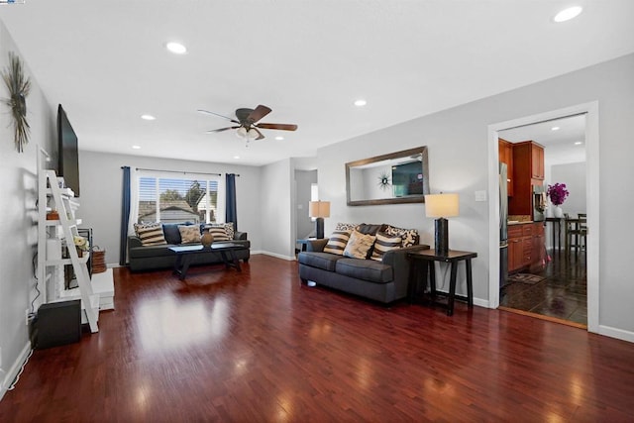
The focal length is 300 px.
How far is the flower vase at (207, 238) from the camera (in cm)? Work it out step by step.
Edge pixels: (206, 228), (206, 247)
True size ≈ 33.4 cm
Apparent size = 247 - 228 = 19 px
Depth = focal length × true size / apparent size = 300 × 33.4 / 19 = 527.4 cm
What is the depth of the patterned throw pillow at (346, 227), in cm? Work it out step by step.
Edge pixels: (335, 226), (357, 228)
True size ≈ 36.8 cm
Apparent size = √((357 - 335)² + (228 - 226)²) = 22 px
Depth = focal length × true size / apparent size = 300 × 36.8 / 22 = 501.8 cm
